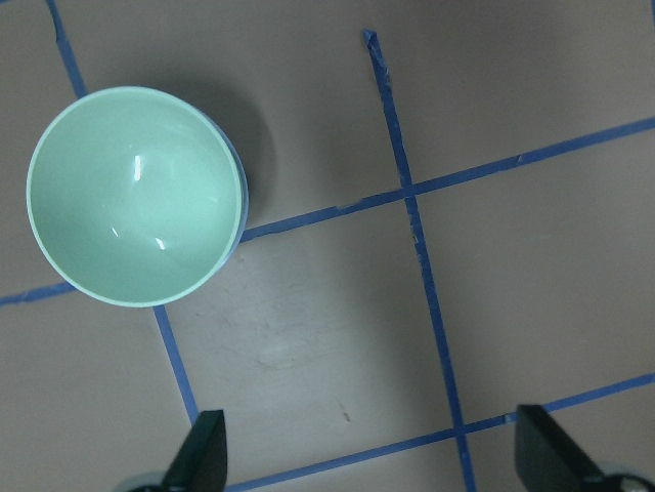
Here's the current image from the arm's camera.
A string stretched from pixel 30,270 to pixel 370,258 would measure 11.7in.
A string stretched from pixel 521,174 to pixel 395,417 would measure 10.0in.
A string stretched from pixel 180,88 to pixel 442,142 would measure 8.9in.
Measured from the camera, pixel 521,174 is 16.5in away.
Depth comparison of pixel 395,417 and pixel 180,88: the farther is pixel 395,417.
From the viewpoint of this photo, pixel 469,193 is 16.5in away.
